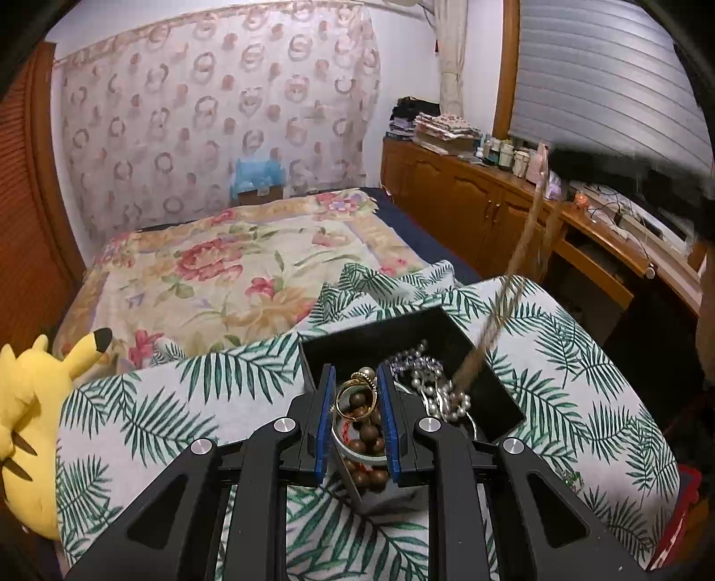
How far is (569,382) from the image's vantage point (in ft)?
0.793

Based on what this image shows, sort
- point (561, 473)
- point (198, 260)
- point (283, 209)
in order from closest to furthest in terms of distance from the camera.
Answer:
point (561, 473) < point (198, 260) < point (283, 209)

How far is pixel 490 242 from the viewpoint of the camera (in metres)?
1.309

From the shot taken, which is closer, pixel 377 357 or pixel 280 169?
pixel 377 357

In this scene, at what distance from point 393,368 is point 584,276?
1.371 meters

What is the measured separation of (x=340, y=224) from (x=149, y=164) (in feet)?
4.646

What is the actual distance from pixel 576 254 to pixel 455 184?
2.647ft

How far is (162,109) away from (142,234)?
3.048 feet

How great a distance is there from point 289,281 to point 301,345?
630mm

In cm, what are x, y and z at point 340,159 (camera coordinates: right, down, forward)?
(-12.7, -106.2, 181.7)

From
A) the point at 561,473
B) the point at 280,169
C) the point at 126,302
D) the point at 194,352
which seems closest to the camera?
the point at 561,473

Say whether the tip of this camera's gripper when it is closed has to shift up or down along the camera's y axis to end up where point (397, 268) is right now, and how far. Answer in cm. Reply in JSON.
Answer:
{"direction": "up", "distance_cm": 15.0}

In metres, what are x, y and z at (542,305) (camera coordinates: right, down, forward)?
(0.272, 0.001, 0.340)

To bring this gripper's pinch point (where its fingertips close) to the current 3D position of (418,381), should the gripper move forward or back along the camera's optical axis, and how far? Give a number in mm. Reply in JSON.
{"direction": "forward", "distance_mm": 98}

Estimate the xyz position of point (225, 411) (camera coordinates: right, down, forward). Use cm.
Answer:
(-11.4, 9.2, 20.6)

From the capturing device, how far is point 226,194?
165.5 centimetres

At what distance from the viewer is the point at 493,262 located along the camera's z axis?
4.387 feet

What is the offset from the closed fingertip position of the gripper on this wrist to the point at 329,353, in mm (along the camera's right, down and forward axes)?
(-22, 4, 82)

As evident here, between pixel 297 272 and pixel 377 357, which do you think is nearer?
pixel 377 357

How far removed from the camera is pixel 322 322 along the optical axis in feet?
2.074

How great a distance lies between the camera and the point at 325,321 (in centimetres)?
62.0

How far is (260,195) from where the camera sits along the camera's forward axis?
1.571 meters

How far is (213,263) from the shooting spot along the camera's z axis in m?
0.863

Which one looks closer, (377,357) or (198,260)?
(377,357)

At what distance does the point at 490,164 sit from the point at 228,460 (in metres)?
1.803

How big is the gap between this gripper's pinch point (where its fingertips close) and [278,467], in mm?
72

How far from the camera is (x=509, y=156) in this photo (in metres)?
1.308
